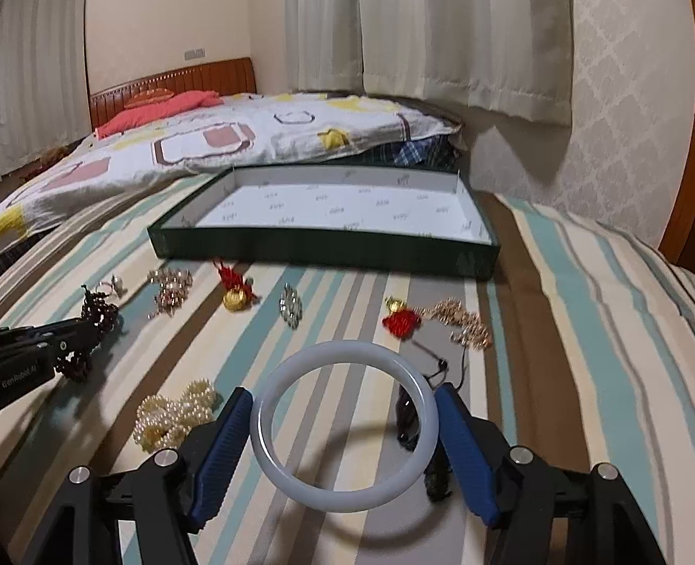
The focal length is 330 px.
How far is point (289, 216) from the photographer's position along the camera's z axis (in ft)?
1.176

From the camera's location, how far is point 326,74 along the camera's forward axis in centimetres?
122.3

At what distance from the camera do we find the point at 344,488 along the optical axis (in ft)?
0.416

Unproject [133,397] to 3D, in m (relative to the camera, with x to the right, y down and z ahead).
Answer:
(-0.134, 0.068, 0.161)

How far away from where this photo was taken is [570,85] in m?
0.571

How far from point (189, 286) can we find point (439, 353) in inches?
8.09

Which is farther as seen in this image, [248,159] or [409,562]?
[248,159]

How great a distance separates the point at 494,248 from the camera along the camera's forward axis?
0.785 feet

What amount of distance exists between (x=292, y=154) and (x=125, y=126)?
165.9 centimetres

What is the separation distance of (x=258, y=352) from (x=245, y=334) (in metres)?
0.021

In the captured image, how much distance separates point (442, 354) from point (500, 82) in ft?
2.847

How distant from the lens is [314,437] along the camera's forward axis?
14.9 cm

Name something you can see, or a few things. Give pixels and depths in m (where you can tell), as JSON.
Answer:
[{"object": "dark corded pendant", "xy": [407, 418], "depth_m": 0.152}, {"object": "white jade bangle", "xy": [346, 499]}, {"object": "red knot charm", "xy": [401, 321], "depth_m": 0.209}]

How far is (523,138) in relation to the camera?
0.773 metres

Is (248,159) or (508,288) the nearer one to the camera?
(508,288)

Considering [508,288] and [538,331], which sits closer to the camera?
[538,331]

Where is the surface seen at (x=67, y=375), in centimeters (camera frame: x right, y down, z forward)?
(-19.0, 5.8, 15.2)

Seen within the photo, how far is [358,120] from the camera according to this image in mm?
847
